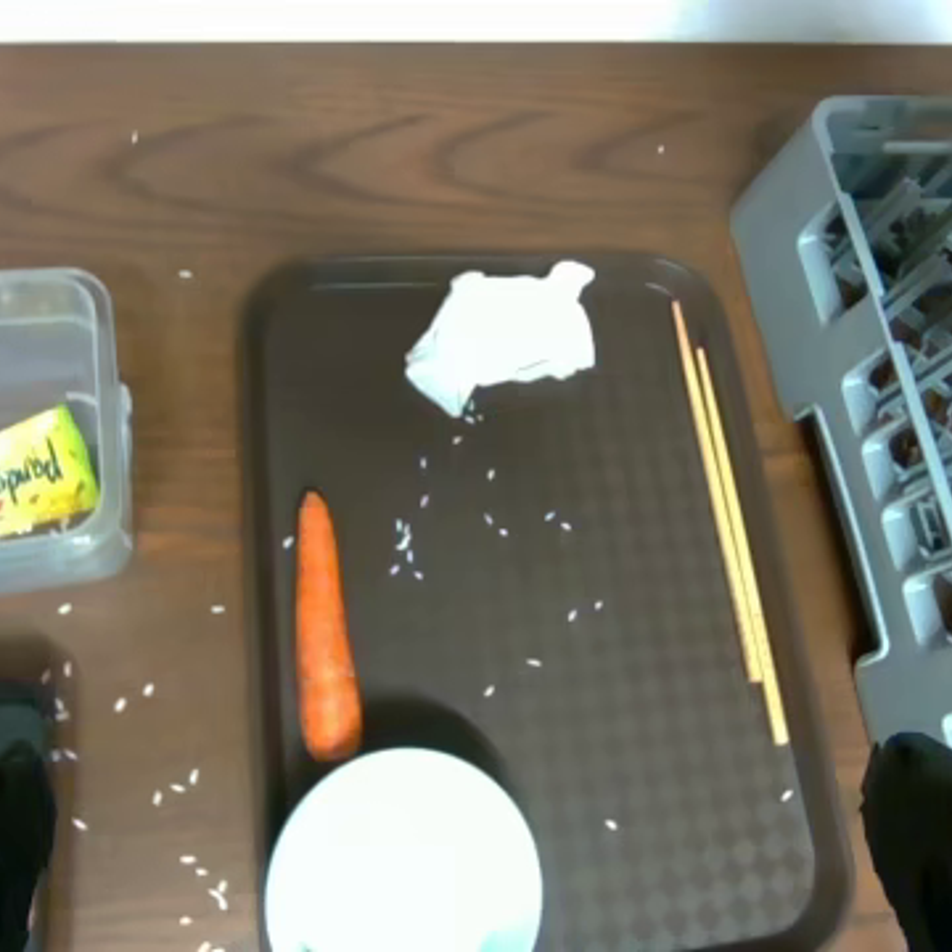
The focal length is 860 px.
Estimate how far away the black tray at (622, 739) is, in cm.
48.4
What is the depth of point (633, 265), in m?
0.56
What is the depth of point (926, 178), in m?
0.58
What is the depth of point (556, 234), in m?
0.56
